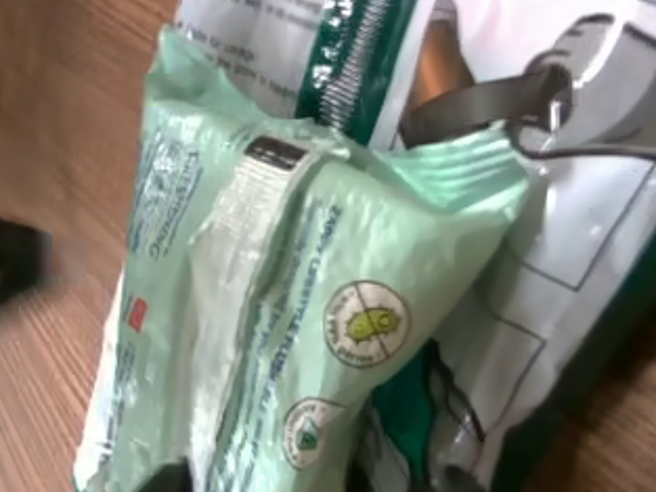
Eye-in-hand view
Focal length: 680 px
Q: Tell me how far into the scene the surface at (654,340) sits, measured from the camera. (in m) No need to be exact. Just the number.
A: 0.11
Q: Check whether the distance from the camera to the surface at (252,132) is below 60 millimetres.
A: No
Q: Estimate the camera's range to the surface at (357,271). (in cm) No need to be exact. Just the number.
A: 10
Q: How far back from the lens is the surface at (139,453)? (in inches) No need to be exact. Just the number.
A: 6
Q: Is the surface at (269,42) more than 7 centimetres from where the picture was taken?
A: Yes
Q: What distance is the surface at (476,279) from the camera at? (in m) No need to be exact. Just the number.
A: 0.11
